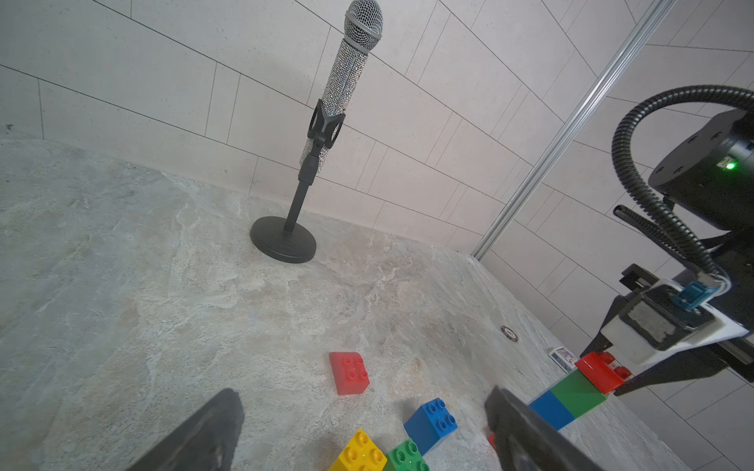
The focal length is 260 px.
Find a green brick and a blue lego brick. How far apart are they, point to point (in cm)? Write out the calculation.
Green brick: pixel (574, 391), depth ≈ 30.6 cm
Blue lego brick: pixel (430, 424), depth ≈ 25.7 cm
Gap in the image plane ≈ 18.0 cm
Depth gap = 30.6 - 25.7 = 4.9 cm
Distance = √(gap in the image plane² + depth gap²) = √(18.0² + 4.9²) = 18.7 cm
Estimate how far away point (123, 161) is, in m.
0.415
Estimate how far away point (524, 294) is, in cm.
81.2
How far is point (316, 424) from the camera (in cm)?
24.1
